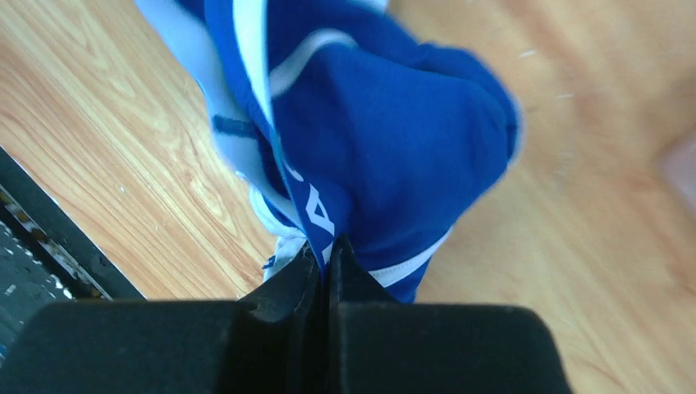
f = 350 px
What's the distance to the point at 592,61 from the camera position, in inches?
approx. 7.0 in
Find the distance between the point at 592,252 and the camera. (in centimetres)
approx. 19.5 cm
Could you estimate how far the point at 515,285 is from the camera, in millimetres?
approx. 201 mm
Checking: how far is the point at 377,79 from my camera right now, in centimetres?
approx. 15.1 cm
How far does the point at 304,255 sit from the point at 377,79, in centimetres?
approx. 8.3 cm
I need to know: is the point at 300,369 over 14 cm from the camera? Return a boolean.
false
